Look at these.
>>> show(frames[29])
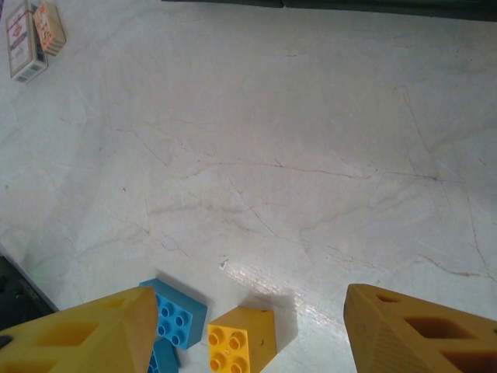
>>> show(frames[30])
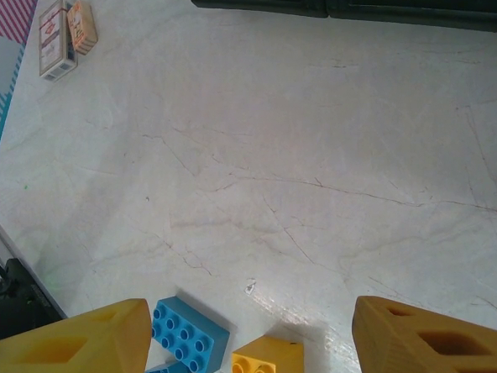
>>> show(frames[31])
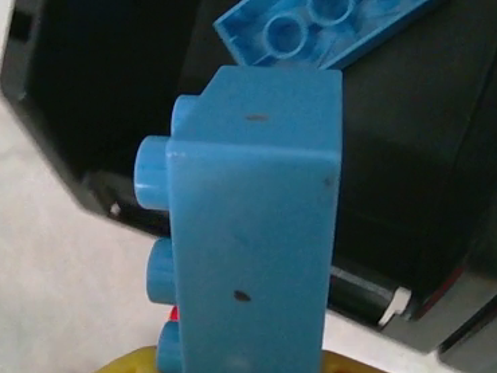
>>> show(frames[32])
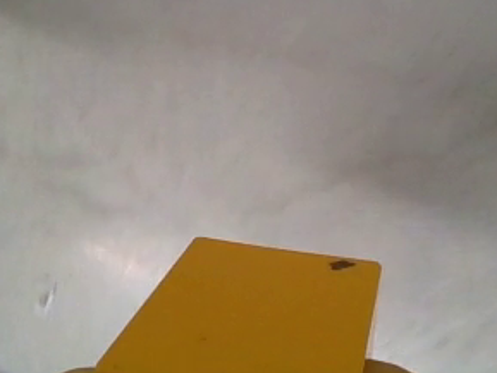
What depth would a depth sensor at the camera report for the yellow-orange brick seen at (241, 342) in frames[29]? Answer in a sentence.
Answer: I'd say 0.189 metres.
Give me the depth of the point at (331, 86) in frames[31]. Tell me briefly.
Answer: Estimated at 0.077 metres.
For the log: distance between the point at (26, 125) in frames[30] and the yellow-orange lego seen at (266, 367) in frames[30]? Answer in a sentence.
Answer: They're about 0.487 metres apart.
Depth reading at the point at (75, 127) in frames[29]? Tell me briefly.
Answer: 0.358 metres.
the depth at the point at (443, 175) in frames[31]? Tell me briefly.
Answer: Roughly 0.167 metres.
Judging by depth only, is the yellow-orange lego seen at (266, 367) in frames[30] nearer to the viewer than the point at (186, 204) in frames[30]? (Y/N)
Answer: Y
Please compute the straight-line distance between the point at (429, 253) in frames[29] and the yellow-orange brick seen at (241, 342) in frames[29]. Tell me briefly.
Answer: Just about 0.124 metres.
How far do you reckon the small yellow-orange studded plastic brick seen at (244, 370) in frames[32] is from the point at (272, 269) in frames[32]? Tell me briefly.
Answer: Straight line: 0.026 metres.
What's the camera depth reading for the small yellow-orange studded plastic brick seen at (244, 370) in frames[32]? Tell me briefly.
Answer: 0.081 metres, roughly.
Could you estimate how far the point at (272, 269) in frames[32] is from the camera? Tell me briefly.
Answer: Looks like 0.105 metres.
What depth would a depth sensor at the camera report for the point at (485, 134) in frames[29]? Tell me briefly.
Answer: Maybe 0.162 metres.
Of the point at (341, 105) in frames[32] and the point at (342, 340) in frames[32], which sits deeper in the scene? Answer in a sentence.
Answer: The more distant is the point at (341, 105) in frames[32].
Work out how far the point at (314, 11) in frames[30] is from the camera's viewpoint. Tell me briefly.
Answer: Close to 0.201 metres.
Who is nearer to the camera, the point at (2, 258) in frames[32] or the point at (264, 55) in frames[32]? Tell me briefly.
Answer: Closer: the point at (264, 55) in frames[32]
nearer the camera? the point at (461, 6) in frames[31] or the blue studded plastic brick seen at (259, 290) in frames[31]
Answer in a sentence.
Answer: The nearer one is the blue studded plastic brick seen at (259, 290) in frames[31].
